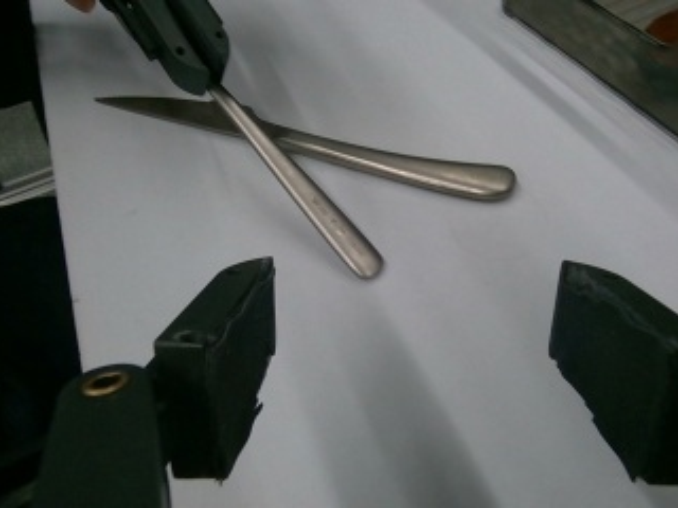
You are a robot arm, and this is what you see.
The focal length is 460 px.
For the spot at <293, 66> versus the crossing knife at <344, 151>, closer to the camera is the crossing knife at <344, 151>.
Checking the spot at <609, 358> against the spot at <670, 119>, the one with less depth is the spot at <609, 358>.
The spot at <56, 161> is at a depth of 0.25 m.
